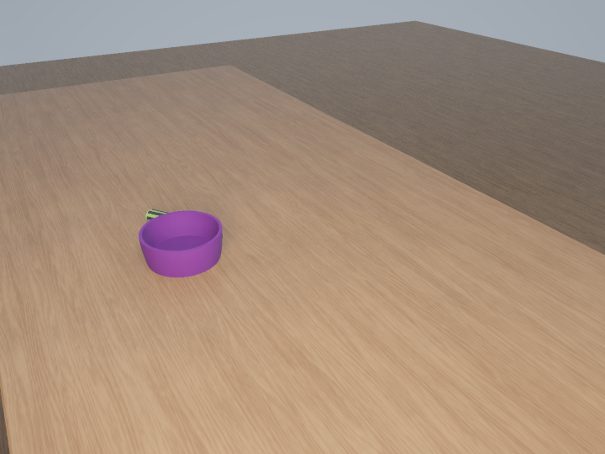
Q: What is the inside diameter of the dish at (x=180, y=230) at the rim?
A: 3.7 inches.
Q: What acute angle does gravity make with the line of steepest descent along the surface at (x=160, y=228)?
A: 5 degrees.
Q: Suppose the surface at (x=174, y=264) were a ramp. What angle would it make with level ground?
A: 84 degrees.
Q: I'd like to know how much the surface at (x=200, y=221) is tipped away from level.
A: 86 degrees.
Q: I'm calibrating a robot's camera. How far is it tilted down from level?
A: 30 degrees.
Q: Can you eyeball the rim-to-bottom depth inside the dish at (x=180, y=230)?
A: 1.4 inches.
